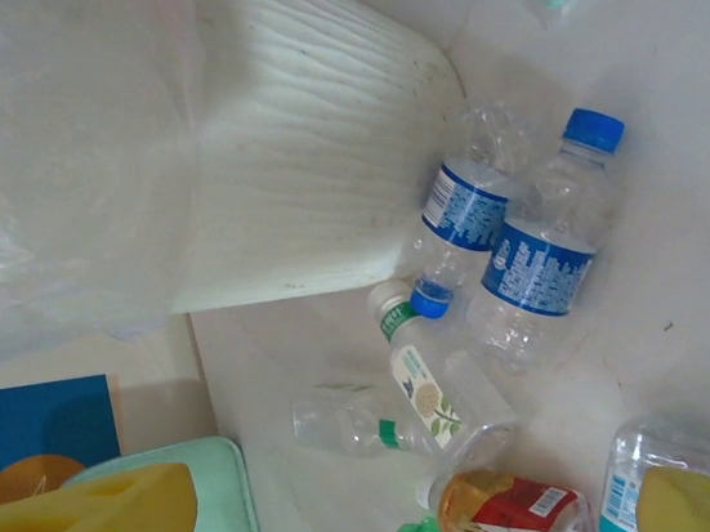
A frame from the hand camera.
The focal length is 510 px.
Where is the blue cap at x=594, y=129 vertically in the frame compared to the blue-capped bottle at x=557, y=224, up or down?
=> Up.
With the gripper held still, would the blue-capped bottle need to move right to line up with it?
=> No.
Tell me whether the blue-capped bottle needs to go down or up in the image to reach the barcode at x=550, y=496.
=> Down.
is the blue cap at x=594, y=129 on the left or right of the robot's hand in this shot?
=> Right.
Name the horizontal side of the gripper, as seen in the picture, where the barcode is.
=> Right.
